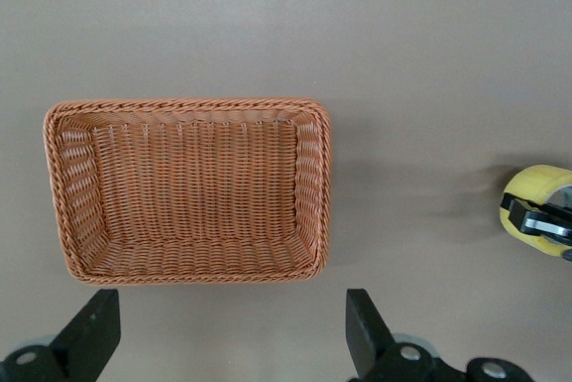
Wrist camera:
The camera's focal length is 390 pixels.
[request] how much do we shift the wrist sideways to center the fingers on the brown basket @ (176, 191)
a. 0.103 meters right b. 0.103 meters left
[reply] b
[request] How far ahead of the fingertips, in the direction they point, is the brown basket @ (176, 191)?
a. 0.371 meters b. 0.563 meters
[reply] a
